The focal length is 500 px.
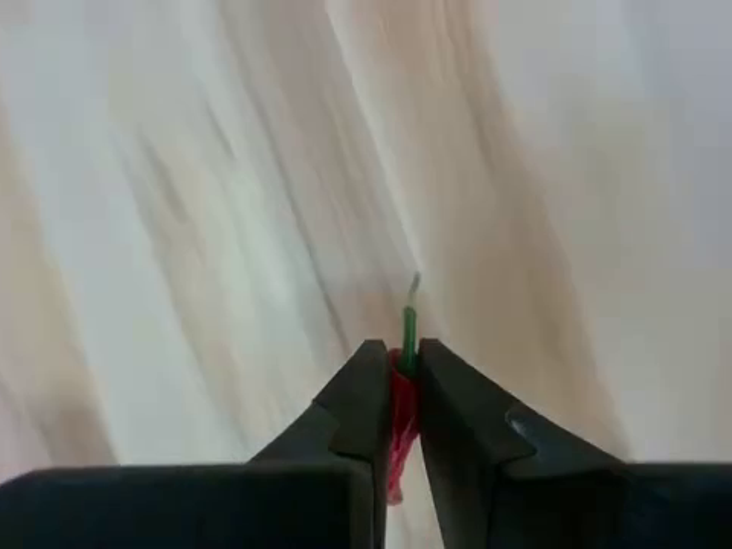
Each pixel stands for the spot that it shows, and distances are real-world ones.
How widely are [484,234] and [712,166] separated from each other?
0.07 metres

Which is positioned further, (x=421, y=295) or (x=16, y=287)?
(x=16, y=287)

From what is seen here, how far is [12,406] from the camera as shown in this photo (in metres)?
0.19

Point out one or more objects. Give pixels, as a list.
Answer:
- small red chili (400, 412)

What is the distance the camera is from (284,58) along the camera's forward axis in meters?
0.16

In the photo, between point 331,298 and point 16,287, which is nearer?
point 331,298

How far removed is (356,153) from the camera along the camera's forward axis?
16.1 cm

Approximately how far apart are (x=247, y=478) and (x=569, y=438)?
46 mm

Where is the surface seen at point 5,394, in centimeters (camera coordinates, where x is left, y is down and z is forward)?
(14.2, 4.7, 18.9)

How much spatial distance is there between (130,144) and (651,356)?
0.611 feet

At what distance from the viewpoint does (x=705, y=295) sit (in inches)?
5.75

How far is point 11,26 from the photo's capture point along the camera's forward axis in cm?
18.0

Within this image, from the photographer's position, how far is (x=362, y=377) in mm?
85

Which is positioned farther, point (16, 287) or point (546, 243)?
point (16, 287)

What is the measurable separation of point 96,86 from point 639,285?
0.19 meters

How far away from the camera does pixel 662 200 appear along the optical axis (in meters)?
0.15

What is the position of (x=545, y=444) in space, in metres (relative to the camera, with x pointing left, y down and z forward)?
(-0.023, 0.021, 0.062)

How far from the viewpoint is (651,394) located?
15.0 centimetres
